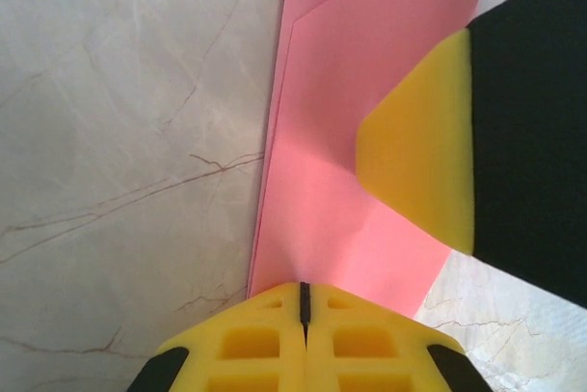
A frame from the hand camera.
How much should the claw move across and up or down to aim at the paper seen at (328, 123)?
0.2 inches right, 1.5 inches up
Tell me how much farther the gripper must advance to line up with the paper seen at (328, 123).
roughly 1.0 inches
